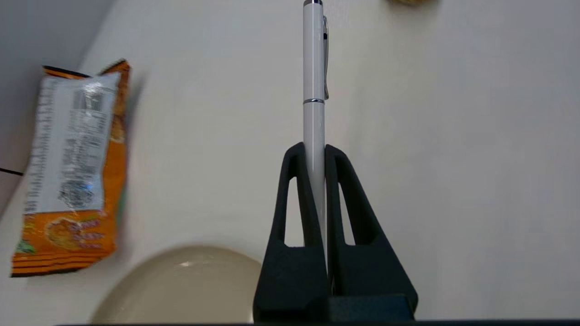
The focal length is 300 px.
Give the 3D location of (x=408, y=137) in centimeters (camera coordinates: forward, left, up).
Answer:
(29.6, -12.0, 2.6)

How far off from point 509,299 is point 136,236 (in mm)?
353

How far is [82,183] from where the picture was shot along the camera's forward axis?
27.6 cm

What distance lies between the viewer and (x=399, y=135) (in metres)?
0.297

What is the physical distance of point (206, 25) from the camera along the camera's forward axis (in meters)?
0.359

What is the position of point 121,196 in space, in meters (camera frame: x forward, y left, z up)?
(0.312, 0.178, -0.035)

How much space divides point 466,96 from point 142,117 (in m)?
0.351

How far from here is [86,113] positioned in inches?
11.32

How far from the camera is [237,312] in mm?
263

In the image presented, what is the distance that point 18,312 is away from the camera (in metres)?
0.291

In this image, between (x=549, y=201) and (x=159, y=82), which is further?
(x=159, y=82)

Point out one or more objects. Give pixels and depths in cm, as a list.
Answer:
- pen (314, 90): 11.8 cm

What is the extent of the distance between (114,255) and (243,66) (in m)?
0.242

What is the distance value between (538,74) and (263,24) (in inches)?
11.88

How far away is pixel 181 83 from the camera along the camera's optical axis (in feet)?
1.119

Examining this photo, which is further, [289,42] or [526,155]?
[289,42]

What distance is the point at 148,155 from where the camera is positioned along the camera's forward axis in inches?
12.67
